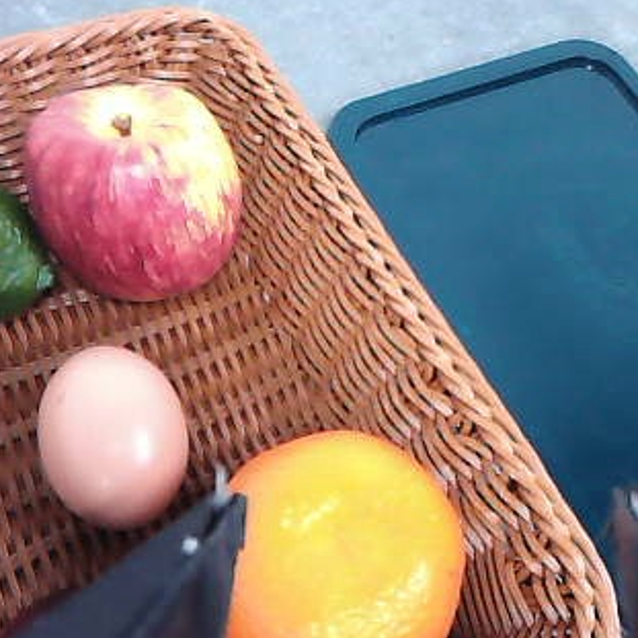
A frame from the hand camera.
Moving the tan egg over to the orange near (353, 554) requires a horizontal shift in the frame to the right.
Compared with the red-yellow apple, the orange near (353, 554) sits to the right in the photo.
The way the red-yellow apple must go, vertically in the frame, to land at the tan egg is down.
